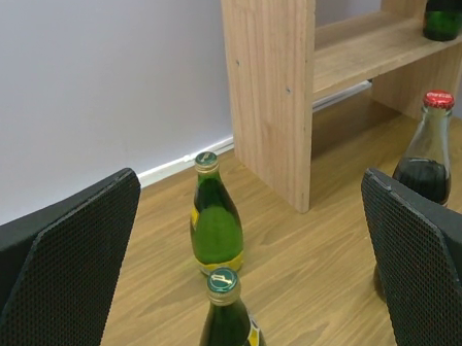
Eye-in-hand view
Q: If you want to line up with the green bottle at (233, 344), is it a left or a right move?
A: Going by the photo, left.
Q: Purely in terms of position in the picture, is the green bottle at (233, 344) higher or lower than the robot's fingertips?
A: In the picture, the green bottle at (233, 344) appears lower than the robot's fingertips.
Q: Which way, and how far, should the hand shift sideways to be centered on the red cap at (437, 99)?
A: From here, 0.167 m right.
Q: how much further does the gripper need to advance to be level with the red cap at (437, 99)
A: Approximately 0.178 m.
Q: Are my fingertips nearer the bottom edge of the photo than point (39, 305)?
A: No.
